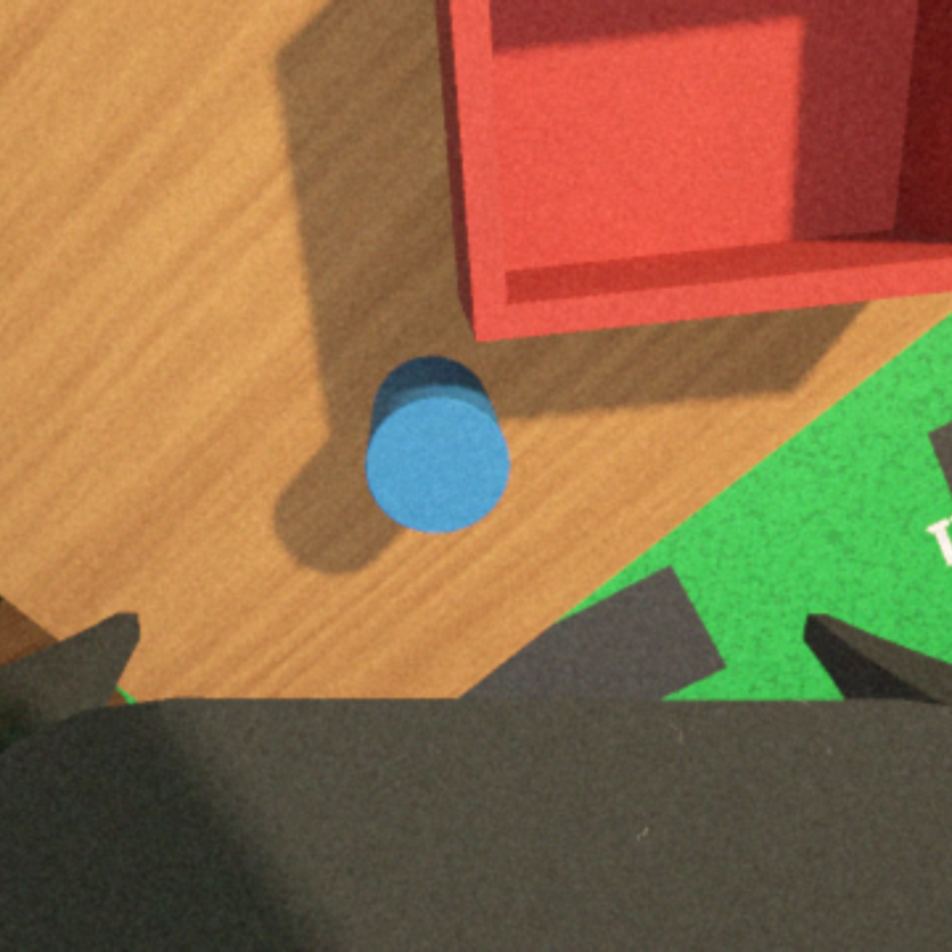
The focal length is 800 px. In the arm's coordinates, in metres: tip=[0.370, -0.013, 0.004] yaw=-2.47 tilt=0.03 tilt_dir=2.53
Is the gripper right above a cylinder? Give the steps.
Cylinder: at (435, 448)
Going straight down, the gripper lands at: (445, 447)
Error right in the picture ≈ -0.003 m
Error up in the picture ≈ 0.000 m
Picture right, in the arm's axes = (cos(yaw), sin(yaw)) = (cos(-2.47), sin(-2.47)) = (-0.783, -0.622)
Picture up, in the arm's axes = (-sin(yaw), cos(yaw)) = (0.622, -0.783)
Move = error right × picture right + error up × picture up = -0.003 × (-0.783, -0.622) + 0.000 × (0.622, -0.783) = (0.002, 0.002) m
New position = tip + move = (0.370, -0.013) + (0.002, 0.002) = (0.372, -0.011) m
Length of the move = √(0.002² + 0.002²) = 0.003 m
Lined up (within 0.02 m)? 0.003 < 0.02, so yes
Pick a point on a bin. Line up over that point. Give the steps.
Bin: at (762, 152)
Going straight down, the gripper lands at: (445, 447)
Error right in the picture ≈ 0.093 m
Error up in the picture ≈ 0.073 m
Picture right, in the arm's axes = (cos(yaw), sin(yaw)) = (cos(-2.47), sin(-2.47)) = (-0.783, -0.622)
Picture up, in the arm's axes = (-sin(yaw), cos(yaw)) = (0.622, -0.783)
Move = error right × picture right + error up × picture up = 0.093 × (-0.783, -0.622) + 0.073 × (0.622, -0.783) = (-0.027, -0.115) m
New position = tip + move = (0.370, -0.013) + (-0.027, -0.115) = (0.343, -0.128) m
Length of the move = √((-0.027)² + (-0.115)²) = 0.118 m
Lined up before moving (within 0.02 m)? 0.118 ≥ 0.02, so no
